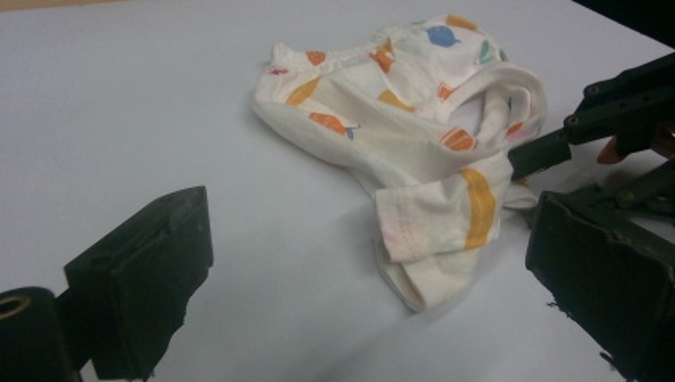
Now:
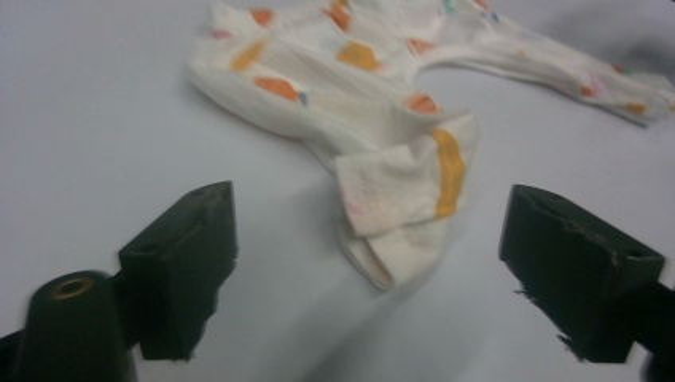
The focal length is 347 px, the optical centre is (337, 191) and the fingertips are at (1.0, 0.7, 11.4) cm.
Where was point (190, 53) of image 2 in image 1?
[255, 87]
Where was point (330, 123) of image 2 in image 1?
[374, 156]
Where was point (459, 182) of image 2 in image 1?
[489, 215]
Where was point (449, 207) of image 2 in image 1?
[479, 239]
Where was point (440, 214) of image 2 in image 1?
[469, 245]
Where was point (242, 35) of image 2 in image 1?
[299, 74]
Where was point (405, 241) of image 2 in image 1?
[436, 268]
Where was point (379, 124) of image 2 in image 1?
[418, 159]
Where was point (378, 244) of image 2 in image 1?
[411, 269]
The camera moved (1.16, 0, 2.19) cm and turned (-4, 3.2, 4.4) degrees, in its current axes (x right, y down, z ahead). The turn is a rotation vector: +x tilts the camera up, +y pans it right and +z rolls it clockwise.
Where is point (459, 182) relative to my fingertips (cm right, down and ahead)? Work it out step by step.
In image 1: (489, 215)
Lens distortion: small
Corrected for the turn = (489, 215) rotated by (4, -3.2, -4.4) degrees = (467, 180)
Shift in x = 467 - 459 = 8 px, too small to triangulate
Estimated depth ≈ 15.5 cm
Right of the camera = (x - centre x) × depth / focal length = (459 - 337) × 15.5 / 347 = 5.4 cm
Down from the camera = (y - centre y) × depth / focal length = (182 - 191) × 15.5 / 347 = -0.4 cm
Offset = (right, down, depth) - fingertips = (5.4, -0.4, 15.5) - (1.0, 0.7, 11.4) = (4.4, -1.1, 4.1) cm
Would the fingertips close on that exact spot? no
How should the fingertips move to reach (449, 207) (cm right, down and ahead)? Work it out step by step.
In image 1: (479, 239)
Lens distortion: small
Corrected for the turn = (479, 239) rotated by (4, -3.2, -4.4) degrees = (458, 204)
Shift in x = 458 - 449 = 9 px, too small to triangulate
Estimated depth ≈ 15.4 cm
Right of the camera = (x - centre x) × depth / focal length = (449 - 337) × 15.4 / 347 = 5.0 cm
Down from the camera = (y - centre y) × depth / focal length = (207 - 191) × 15.4 / 347 = 0.7 cm
Offset = (right, down, depth) - fingertips = (5.0, 0.7, 15.4) - (1.0, 0.7, 11.4) = (4.0, 0.0, 4.0) cm
Would the fingertips close on that exact spot? no
